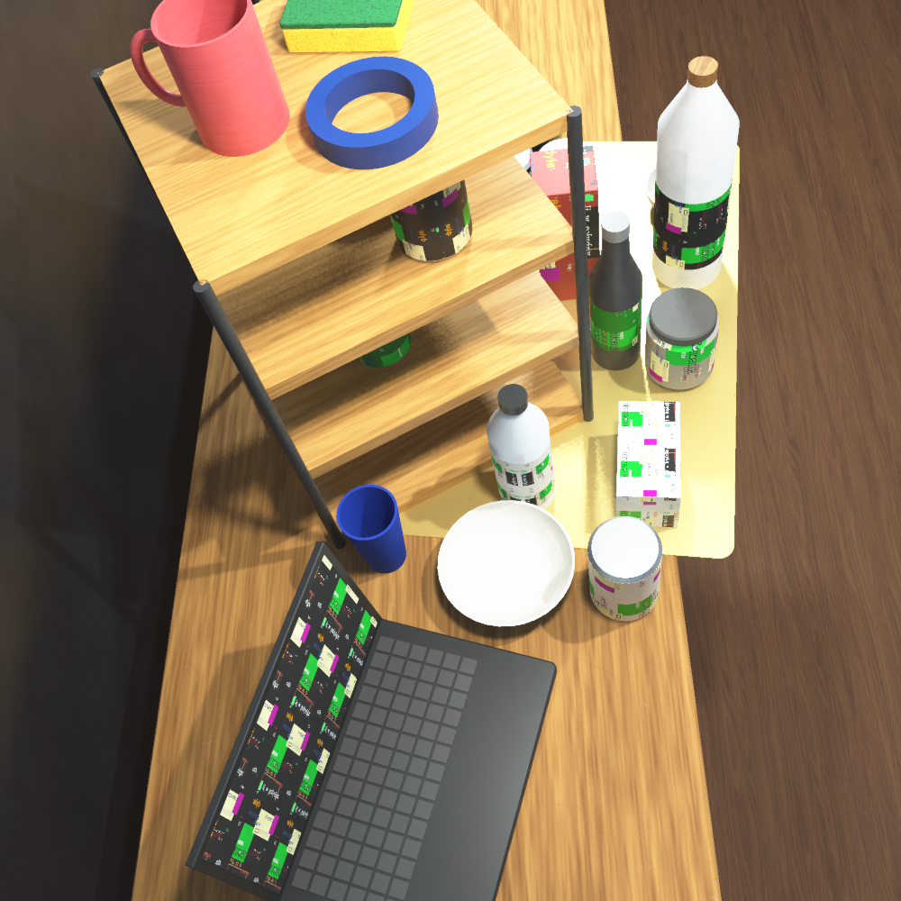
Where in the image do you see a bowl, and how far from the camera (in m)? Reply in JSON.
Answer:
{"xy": [505, 563], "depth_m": 1.144}

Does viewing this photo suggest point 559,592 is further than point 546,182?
No

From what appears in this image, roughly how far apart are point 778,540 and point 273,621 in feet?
3.621

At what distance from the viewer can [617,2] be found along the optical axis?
9.019 ft

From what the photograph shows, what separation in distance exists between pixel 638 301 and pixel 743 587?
0.880 m

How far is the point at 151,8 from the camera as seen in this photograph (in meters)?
1.503

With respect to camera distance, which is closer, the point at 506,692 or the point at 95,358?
the point at 506,692

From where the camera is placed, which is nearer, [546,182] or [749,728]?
[546,182]

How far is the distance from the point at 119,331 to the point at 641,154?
2.464ft

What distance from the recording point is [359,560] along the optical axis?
3.863 feet

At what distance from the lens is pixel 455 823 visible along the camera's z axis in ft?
3.291

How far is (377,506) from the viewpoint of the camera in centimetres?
113.0

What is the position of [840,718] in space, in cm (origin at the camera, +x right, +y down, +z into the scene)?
(65.7, 45.2, 172.6)

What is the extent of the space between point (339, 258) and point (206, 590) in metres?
0.436

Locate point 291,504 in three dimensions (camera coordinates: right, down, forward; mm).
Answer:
(-191, 64, 1229)

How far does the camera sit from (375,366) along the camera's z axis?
109.8cm

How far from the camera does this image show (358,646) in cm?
107.6

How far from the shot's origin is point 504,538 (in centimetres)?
115.8
